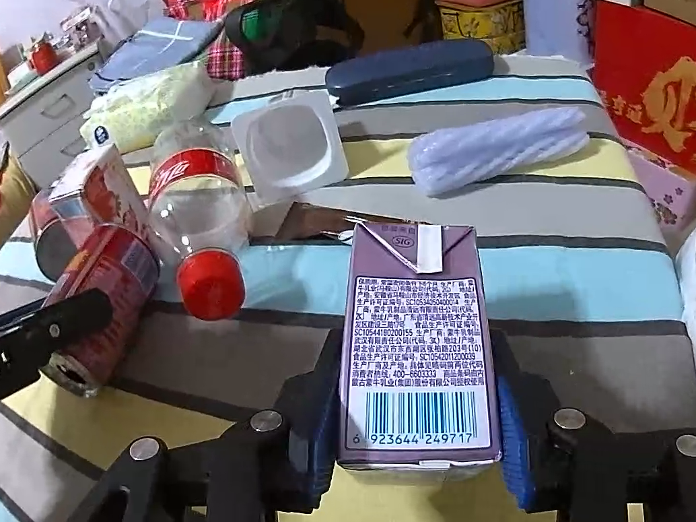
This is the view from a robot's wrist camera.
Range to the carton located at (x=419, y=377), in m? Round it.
0.09 m

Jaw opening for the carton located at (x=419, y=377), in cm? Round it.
3 cm

